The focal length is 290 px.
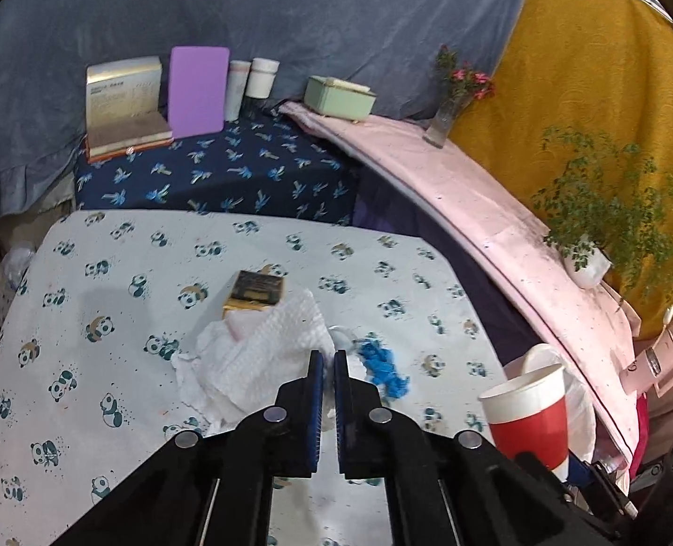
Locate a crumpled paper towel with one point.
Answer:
(257, 354)

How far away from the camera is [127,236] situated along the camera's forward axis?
12.39 inches

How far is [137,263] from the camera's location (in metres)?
0.293

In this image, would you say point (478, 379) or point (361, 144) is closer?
point (478, 379)

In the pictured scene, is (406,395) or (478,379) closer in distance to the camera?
(406,395)

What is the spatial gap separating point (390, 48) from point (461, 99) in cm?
33.9

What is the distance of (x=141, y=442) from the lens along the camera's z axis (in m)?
0.170

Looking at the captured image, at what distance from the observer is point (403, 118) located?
45.21 inches

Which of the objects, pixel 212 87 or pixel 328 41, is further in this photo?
pixel 328 41

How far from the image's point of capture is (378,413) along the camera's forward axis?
0.252ft

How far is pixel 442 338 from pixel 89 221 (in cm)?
54.1

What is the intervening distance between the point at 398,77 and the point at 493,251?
84.3cm

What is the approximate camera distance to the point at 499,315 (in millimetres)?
633

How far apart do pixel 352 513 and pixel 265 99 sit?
1000 mm

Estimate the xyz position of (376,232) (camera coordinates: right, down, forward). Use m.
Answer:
(0.069, -0.070, 0.495)

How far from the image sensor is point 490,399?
0.499 ft

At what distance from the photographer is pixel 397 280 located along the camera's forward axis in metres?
0.420

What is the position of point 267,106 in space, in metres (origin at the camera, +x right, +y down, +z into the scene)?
(-0.222, -0.554, 0.823)
